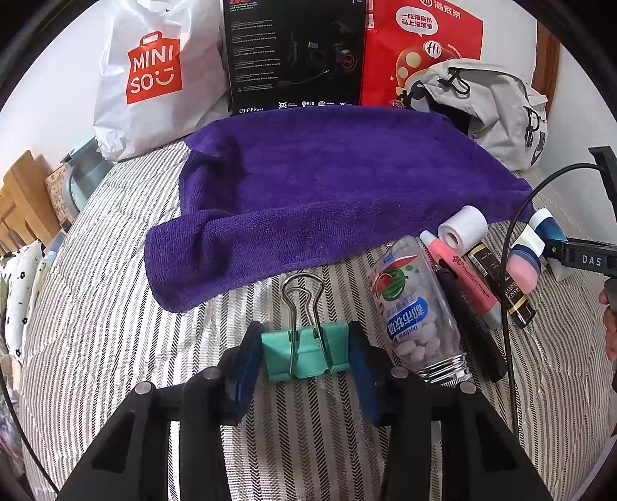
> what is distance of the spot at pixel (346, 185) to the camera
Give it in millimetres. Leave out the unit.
196
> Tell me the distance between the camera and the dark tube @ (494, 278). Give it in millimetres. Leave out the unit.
133
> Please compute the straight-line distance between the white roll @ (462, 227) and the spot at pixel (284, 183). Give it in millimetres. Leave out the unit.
148
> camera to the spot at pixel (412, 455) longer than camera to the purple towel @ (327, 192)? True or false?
false
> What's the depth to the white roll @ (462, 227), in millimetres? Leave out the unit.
136
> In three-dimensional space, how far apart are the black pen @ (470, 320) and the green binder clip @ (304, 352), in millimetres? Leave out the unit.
98
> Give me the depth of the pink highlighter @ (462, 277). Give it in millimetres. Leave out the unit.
131
